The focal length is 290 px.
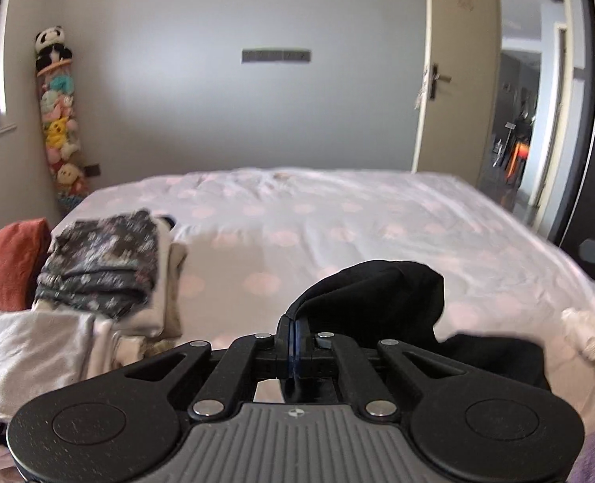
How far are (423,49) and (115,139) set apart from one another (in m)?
2.211

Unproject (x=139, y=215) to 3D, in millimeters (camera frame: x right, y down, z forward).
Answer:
(-335, -57, 555)

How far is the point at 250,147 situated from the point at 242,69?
0.530 meters

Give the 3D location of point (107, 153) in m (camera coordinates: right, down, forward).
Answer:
(-1.321, -0.625, 1.665)

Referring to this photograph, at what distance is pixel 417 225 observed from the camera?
82.9 centimetres

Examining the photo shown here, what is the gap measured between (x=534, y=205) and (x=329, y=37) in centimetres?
264.6

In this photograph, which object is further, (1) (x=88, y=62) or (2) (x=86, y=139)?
(2) (x=86, y=139)

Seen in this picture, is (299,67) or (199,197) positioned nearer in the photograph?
(199,197)

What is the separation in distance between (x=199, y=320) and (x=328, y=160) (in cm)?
166.7

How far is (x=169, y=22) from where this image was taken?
1312mm

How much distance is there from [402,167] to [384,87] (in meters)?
0.611

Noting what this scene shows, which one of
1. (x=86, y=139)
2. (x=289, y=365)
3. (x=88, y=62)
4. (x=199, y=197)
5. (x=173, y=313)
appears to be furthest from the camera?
(x=86, y=139)

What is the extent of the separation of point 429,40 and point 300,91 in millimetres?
967

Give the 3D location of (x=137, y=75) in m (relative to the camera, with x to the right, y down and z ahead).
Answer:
(-1.017, -1.075, 1.445)

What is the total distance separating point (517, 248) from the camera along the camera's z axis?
2.419 feet

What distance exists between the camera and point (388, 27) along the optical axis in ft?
4.974

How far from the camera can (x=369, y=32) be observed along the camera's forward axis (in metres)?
1.538

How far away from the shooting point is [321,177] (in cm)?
115.0

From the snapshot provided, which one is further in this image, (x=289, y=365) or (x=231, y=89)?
(x=231, y=89)

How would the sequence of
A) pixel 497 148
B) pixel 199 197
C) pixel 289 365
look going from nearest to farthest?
pixel 289 365, pixel 199 197, pixel 497 148

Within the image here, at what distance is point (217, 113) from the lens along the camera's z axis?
5.558 feet

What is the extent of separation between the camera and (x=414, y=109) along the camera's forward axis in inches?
71.64

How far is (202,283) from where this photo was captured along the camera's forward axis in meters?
0.577
